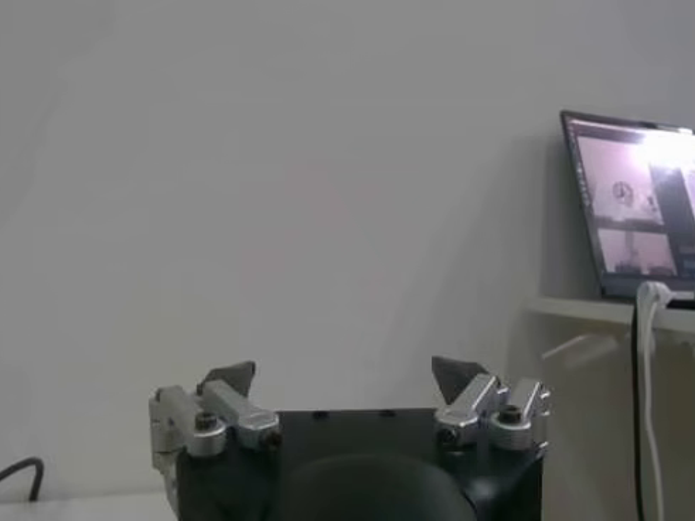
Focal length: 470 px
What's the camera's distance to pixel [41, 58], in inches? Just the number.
19.6
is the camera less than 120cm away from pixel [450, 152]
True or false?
true
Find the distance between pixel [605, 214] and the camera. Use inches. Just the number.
26.3
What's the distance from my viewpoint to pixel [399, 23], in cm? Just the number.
65.3
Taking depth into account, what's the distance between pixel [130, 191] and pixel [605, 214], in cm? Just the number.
62.6
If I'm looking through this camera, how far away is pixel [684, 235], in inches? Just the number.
27.4
